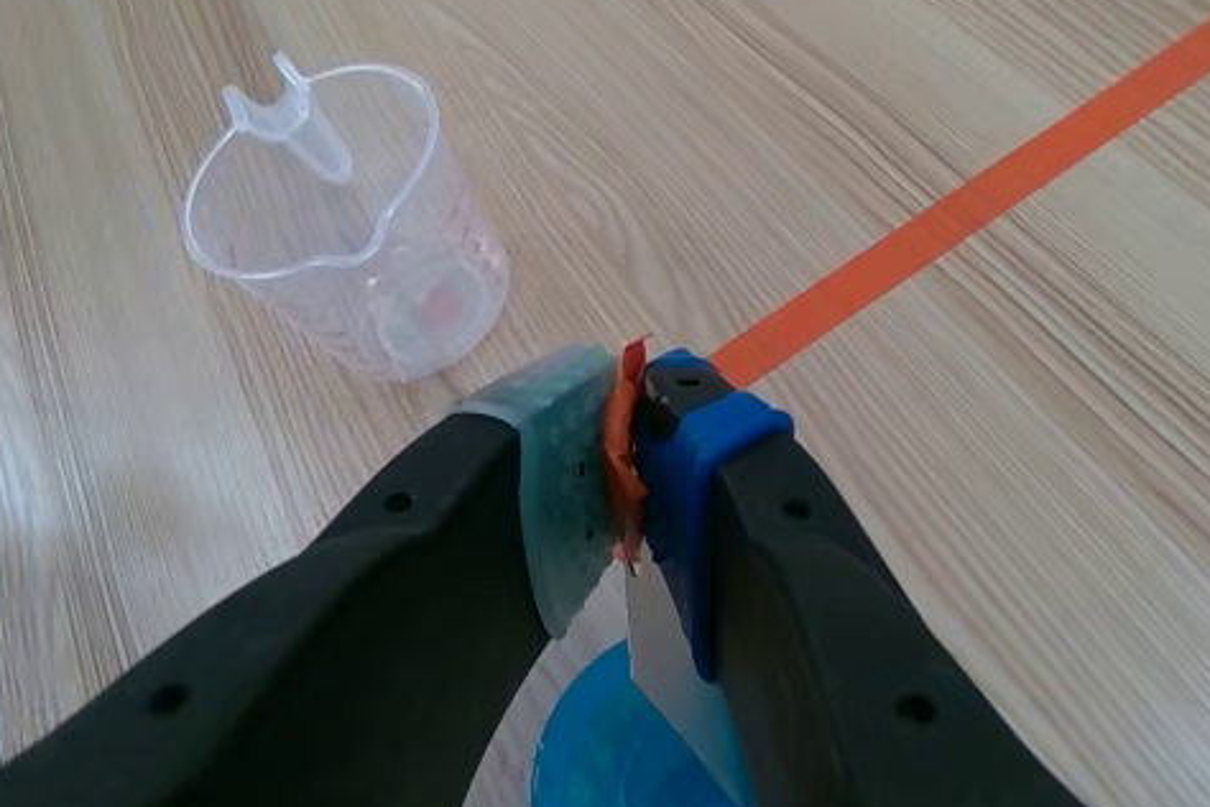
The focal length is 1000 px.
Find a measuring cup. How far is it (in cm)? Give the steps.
Location: (330, 200)
Endpoints: (228, 117), (501, 301)
Size in the image = √((501 - 228)² + (301 - 117)²) = 329 px
True size ≈ 11.5 cm
Depth = focal length × true size / size in the image = 1000 × 11.5 / 329 = 35.0 cm
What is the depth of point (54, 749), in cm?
6.0
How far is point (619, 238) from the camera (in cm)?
39.6
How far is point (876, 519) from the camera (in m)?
0.312
